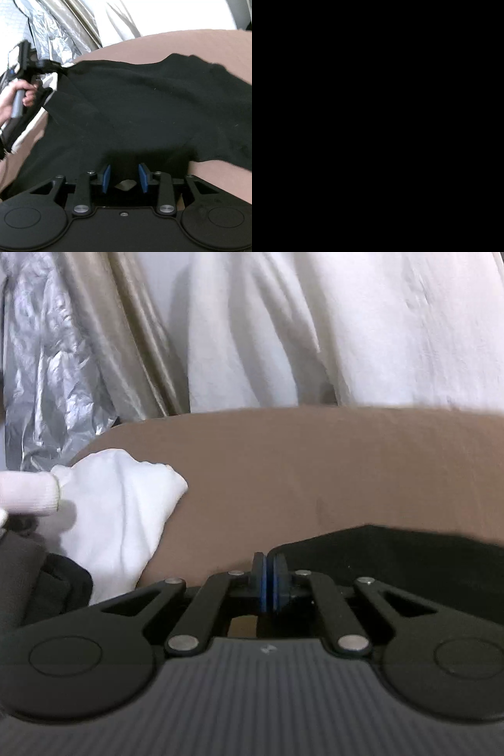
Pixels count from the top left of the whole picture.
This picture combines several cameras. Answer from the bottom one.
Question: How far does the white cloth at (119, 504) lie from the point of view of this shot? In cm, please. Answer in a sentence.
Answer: The camera sees the white cloth at (119, 504) at a depth of 29.2 centimetres.

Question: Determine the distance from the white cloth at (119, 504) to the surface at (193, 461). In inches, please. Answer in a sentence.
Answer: Measured point to point, the white cloth at (119, 504) and the surface at (193, 461) are 4.8 inches apart.

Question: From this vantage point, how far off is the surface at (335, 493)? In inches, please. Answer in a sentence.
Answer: The surface at (335, 493) sits 10.9 inches from the camera.

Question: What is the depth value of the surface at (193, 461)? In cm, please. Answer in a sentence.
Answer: The surface at (193, 461) lies at roughly 37.8 centimetres from the camera.

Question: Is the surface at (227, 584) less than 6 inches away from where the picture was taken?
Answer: Yes

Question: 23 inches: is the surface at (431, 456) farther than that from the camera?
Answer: No

